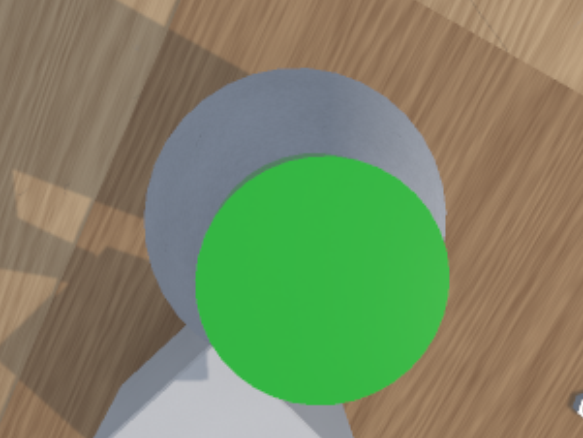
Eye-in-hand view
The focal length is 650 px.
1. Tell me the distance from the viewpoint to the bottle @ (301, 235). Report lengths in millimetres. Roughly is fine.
Depth: 76 millimeters.
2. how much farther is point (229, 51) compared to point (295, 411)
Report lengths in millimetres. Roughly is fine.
Depth difference is 48 millimeters.
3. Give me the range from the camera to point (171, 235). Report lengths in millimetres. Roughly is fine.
111 millimeters or so.
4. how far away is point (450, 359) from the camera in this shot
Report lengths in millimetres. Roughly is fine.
The depth is 253 millimeters.
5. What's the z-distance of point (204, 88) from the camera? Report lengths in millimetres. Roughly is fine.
236 millimeters.
